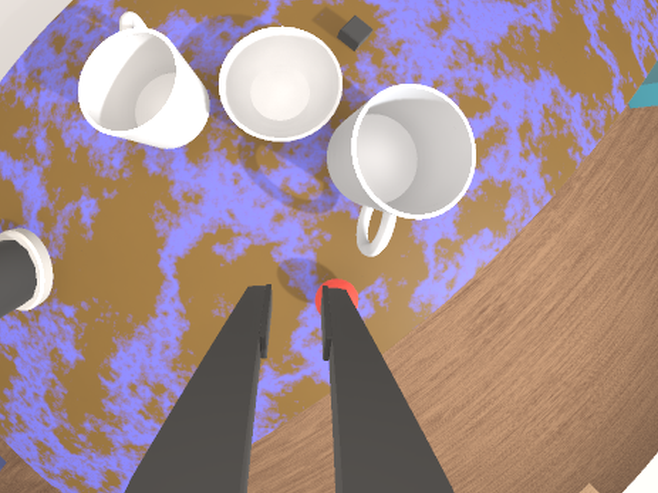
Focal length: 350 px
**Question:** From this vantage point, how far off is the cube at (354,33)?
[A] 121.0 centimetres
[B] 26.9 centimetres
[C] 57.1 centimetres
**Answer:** [B] 26.9 centimetres

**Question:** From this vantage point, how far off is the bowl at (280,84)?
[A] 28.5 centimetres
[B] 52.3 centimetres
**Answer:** [A] 28.5 centimetres

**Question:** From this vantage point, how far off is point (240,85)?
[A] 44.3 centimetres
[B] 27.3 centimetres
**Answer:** [B] 27.3 centimetres

